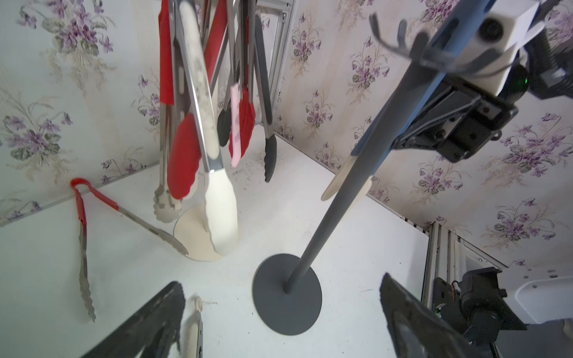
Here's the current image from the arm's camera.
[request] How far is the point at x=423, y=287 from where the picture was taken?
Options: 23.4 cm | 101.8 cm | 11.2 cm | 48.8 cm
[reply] 48.8 cm
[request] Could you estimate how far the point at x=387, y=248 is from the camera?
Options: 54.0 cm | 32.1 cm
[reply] 54.0 cm
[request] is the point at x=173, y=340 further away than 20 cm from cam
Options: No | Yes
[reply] No
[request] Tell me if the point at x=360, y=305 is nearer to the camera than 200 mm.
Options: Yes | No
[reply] No
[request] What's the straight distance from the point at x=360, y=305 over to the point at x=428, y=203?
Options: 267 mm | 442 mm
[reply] 442 mm
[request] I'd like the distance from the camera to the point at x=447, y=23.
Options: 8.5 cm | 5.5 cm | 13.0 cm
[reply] 13.0 cm
